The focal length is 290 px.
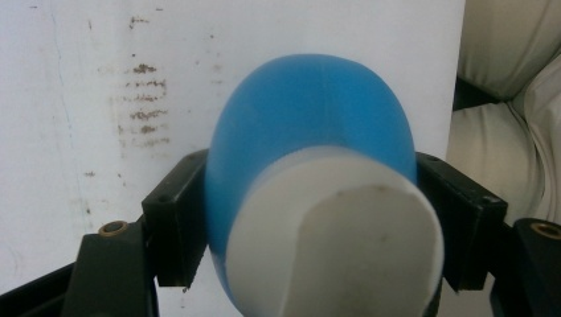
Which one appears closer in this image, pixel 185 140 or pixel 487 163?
pixel 185 140

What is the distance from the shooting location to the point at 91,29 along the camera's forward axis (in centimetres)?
20.7

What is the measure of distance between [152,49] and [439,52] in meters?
0.216

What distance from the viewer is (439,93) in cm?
22.4

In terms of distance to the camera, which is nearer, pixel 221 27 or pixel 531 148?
pixel 221 27

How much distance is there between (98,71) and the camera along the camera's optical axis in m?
0.213

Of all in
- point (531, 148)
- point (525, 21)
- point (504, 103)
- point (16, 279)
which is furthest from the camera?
point (504, 103)

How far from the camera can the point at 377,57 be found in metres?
0.217

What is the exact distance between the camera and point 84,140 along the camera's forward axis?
22.2cm

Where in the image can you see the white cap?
[344,238]

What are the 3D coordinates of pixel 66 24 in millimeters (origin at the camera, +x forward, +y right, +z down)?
(206, -155, -97)

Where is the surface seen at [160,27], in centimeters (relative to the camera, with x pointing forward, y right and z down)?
(20.8, -8.7, -9.6)

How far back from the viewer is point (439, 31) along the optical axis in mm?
214

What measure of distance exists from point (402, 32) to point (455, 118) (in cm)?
24.6

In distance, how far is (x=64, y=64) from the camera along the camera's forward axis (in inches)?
8.31

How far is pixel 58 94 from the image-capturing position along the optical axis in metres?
0.215

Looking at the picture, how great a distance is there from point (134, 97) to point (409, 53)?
21.2 cm

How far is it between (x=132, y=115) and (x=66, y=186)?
8.2 centimetres
